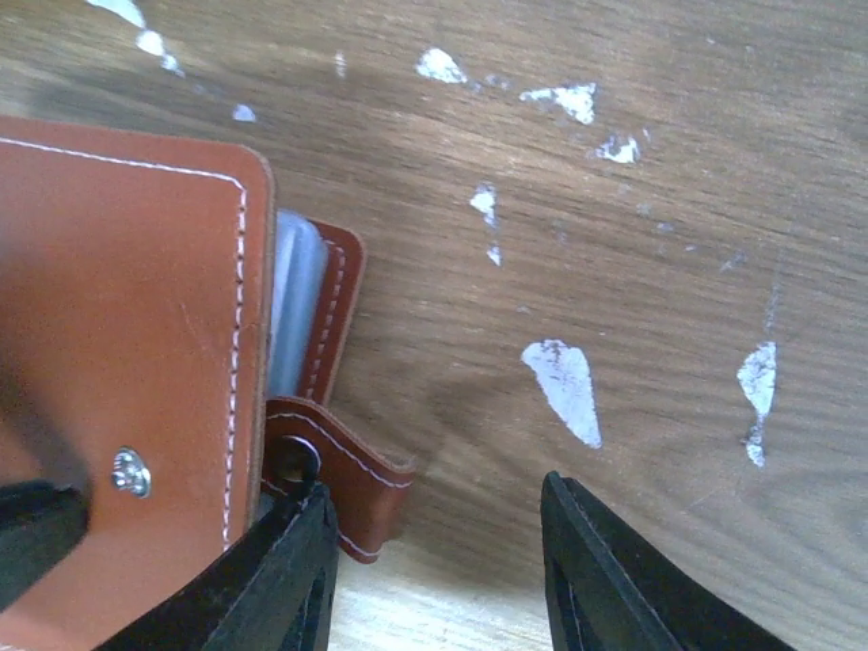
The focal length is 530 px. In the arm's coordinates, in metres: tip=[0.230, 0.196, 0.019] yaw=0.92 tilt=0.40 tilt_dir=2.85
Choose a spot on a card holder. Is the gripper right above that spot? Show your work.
Card holder: at (137, 236)
Going straight down, the gripper lands at: (445, 490)
Gap right in the image ≈ -0.039 m
Gap up in the image ≈ 0.048 m
Image right, in the arm's axes = (cos(yaw), sin(yaw)) = (cos(0.92), sin(0.92)) = (0.606, 0.796)
Image up, in the arm's axes = (-sin(yaw), cos(yaw)) = (-0.796, 0.606)
Move = gap right × image right + gap up × image up = -0.039 × (0.606, 0.796) + 0.048 × (-0.796, 0.606) = (-0.062, -0.002) m
Target = tip + move = (0.230, 0.196) + (-0.062, -0.002) = (0.168, 0.194) m
Length of the move = √((-0.062)² + (-0.002)²) = 0.062 m
Lined up (within 0.02 m)? 0.062 ≥ 0.02, so no
